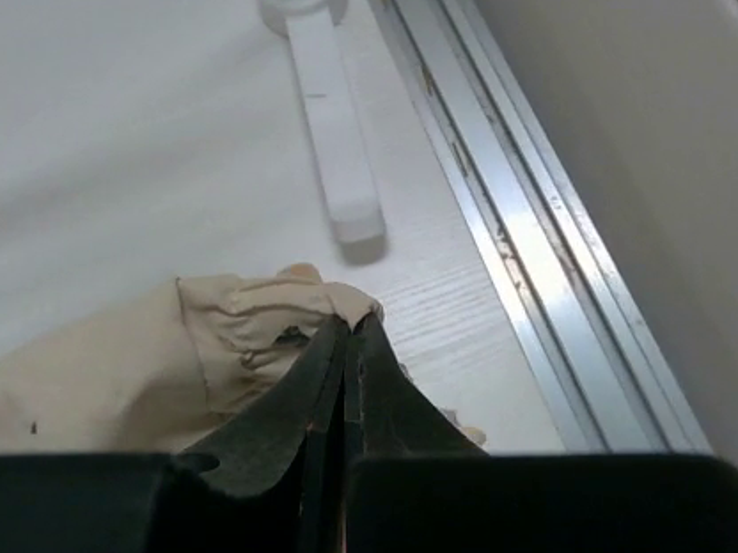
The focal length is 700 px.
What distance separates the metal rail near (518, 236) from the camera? 41.6 centimetres
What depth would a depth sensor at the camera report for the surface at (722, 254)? 32.6 centimetres
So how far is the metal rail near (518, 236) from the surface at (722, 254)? 12.0 centimetres
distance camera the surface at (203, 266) 40.9 centimetres
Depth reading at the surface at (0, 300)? 41.4 centimetres
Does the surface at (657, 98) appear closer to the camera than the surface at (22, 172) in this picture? yes
